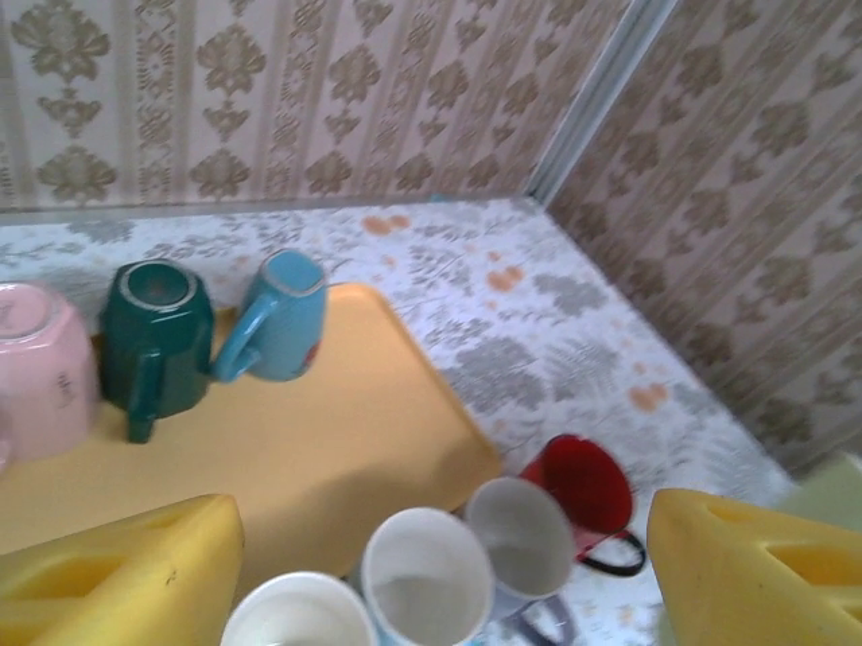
Q: Which side of the blue mug seen at x=274, y=342 do I nudge, left or right, so it ends up closer to the middle of the image?
[1] left [2] right
A: [1]
Q: Numbering the items starting from the image's left edge, which gets number 1, the pink mug seen at x=49, y=384 or the blue mug seen at x=274, y=342?
[1] the blue mug [2] the pink mug
A: [2]
Q: Which image direction, left or right, takes a centred tool away from the green mug seen at x=156, y=315?
[1] right [2] left
A: [1]
